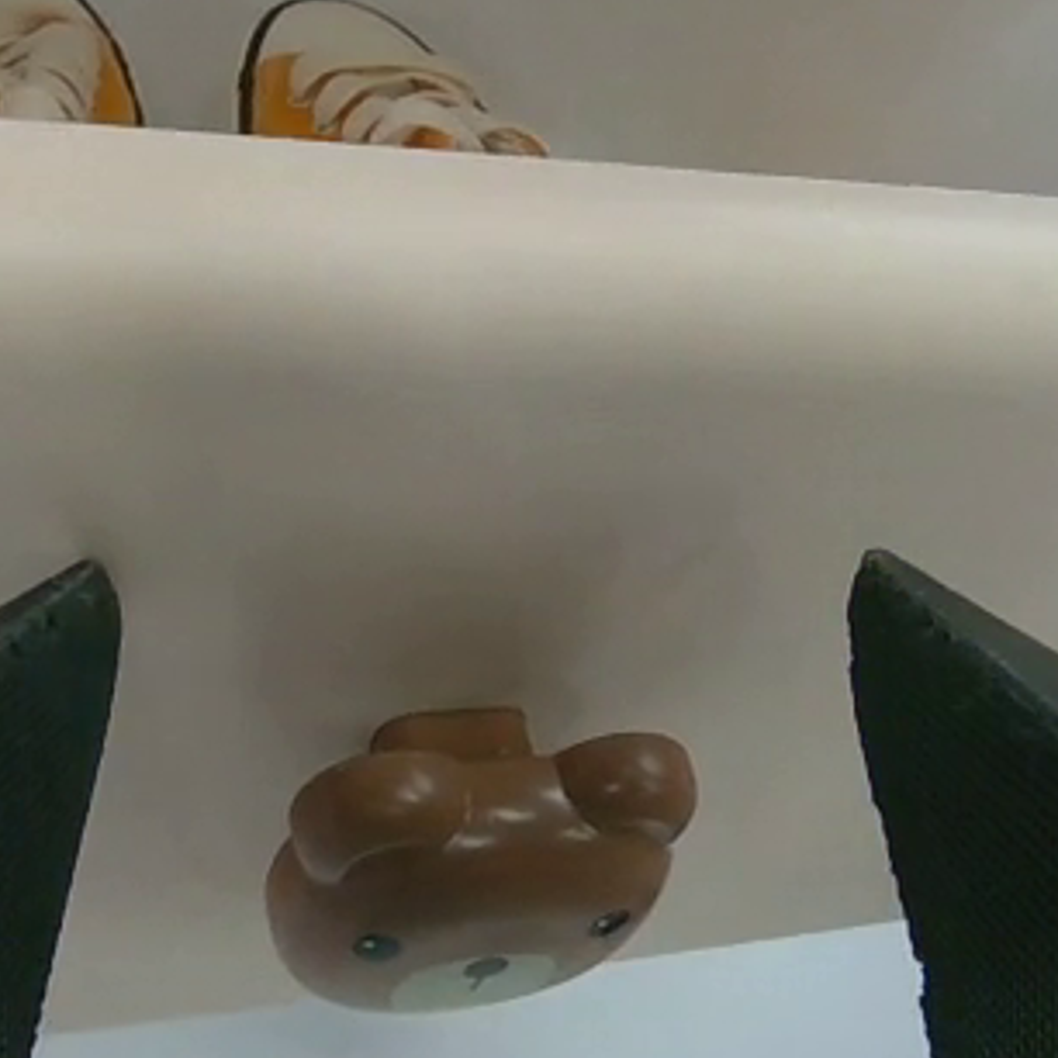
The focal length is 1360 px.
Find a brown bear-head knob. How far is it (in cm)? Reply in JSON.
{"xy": [461, 869], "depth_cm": 15.5}
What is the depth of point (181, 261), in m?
0.114
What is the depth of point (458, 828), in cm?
15.4
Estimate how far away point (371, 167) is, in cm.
12.5
